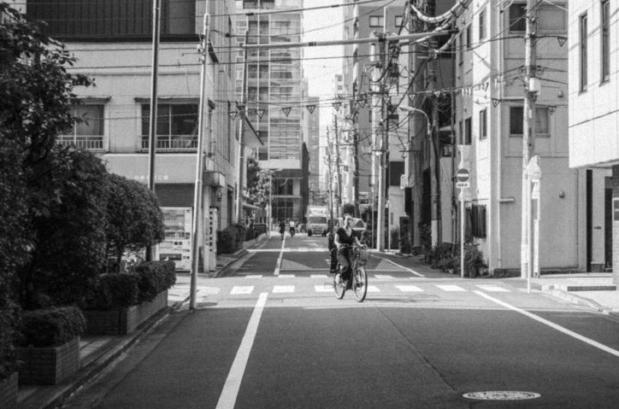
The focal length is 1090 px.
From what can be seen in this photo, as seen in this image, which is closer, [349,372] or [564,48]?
[349,372]

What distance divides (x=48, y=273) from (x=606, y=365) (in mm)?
7269

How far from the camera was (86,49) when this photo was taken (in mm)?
47359

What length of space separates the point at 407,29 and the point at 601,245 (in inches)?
1387

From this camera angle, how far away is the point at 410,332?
57.6ft

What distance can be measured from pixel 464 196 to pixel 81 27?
2143 centimetres

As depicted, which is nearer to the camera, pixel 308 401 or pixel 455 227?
pixel 308 401

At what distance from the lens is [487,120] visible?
126 feet

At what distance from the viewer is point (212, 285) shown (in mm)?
33588

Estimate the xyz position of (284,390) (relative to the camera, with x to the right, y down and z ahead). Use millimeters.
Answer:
(-270, 2013, 11928)

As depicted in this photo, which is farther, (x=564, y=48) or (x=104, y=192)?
(x=564, y=48)

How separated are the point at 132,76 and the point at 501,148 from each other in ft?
58.5

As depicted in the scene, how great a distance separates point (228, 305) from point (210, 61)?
21.0 m

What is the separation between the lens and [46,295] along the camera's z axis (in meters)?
14.8

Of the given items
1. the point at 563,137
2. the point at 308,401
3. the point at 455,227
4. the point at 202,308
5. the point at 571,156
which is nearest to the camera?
the point at 308,401

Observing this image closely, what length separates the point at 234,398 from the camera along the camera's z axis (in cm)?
1156

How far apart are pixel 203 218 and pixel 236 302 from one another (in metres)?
17.3

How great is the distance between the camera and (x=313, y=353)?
49.8 feet

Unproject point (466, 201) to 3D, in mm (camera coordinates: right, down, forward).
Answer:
(5323, -115, 36975)

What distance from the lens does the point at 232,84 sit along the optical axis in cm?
6531

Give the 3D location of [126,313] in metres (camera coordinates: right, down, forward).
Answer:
(-3.05, 1.82, 18.41)

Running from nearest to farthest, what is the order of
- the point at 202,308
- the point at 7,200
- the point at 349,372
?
1. the point at 7,200
2. the point at 349,372
3. the point at 202,308

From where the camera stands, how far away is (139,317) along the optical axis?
1979 cm
